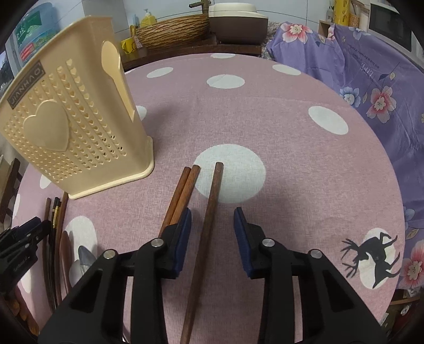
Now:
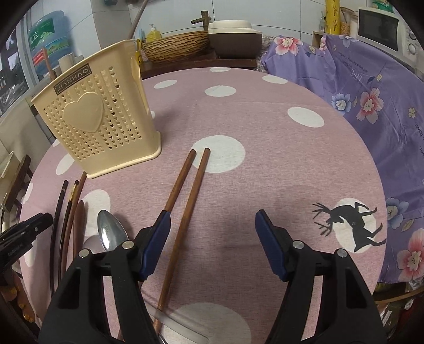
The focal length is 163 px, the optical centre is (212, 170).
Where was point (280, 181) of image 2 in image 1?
[309, 214]
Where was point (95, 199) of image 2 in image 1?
[80, 230]
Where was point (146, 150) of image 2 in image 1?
[135, 167]
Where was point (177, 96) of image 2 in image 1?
[174, 88]
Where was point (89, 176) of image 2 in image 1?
[71, 196]
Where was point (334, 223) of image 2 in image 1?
[360, 262]
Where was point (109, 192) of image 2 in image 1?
[94, 222]
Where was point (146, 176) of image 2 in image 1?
[137, 203]
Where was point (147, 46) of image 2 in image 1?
[140, 31]
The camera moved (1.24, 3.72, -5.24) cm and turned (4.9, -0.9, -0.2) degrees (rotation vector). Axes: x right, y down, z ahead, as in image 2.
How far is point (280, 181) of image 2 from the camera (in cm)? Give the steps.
Same point in image 1: (309, 214)
Lens distortion: too large to triangulate
Estimated depth ~ 17.0 cm
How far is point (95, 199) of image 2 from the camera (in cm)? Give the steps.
Same point in image 1: (80, 230)
Lens distortion: too large to triangulate
Estimated depth ~ 17.7 cm
